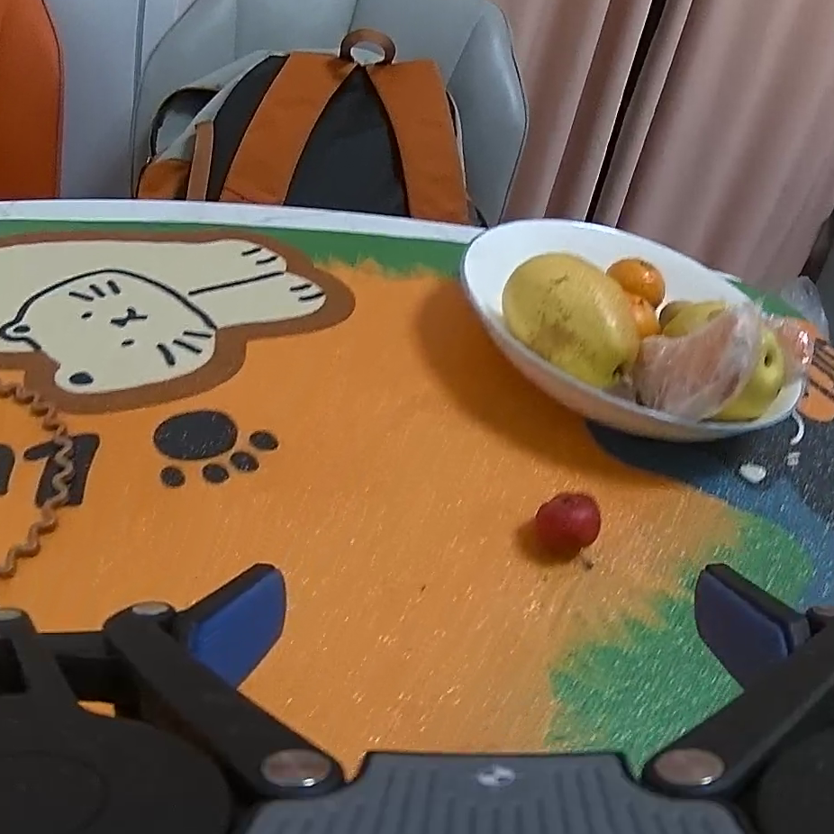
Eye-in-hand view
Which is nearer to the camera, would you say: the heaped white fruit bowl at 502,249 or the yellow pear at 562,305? The yellow pear is in front.
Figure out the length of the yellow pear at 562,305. Probably 2.9 in.
